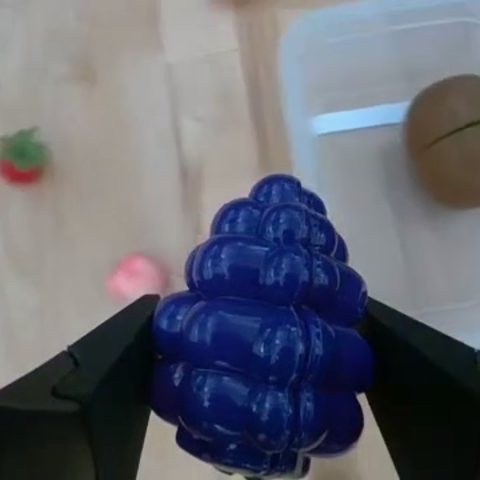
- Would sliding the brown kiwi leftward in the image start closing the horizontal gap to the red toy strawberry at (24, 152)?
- yes
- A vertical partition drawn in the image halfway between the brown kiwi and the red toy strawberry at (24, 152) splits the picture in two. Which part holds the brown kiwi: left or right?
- right
